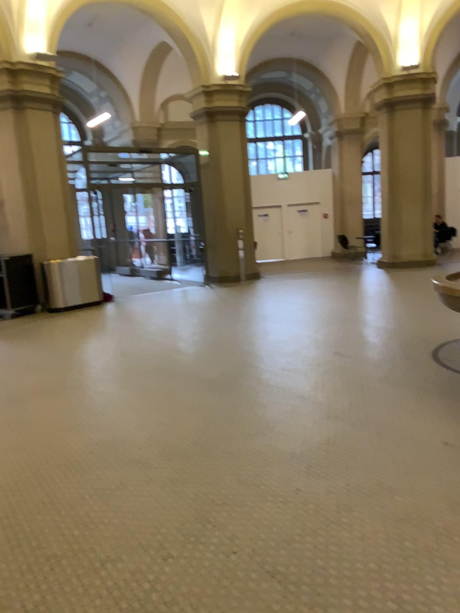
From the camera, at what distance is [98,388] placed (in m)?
4.85

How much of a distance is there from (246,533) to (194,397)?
2.05 m

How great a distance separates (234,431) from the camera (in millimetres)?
3688

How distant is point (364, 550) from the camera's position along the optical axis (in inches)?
90.0

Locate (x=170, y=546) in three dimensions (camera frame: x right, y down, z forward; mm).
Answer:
(-289, 1146, 2408)

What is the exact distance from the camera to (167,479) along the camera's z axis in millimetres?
3039

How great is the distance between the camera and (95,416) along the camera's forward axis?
4133 millimetres

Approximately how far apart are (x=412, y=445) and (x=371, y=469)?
43 cm

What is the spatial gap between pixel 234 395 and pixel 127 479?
155 cm

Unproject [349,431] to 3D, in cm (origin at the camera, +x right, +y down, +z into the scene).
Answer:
(83, 88, 353)

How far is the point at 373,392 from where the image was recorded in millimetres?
4219

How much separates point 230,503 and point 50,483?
3.75ft

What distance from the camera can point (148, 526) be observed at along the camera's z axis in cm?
257

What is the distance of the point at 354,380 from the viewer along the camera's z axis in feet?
14.9

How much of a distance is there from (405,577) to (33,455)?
2.50m

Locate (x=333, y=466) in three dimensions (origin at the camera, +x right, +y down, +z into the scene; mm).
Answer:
(614, 977, 3051)

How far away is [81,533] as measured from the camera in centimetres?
256
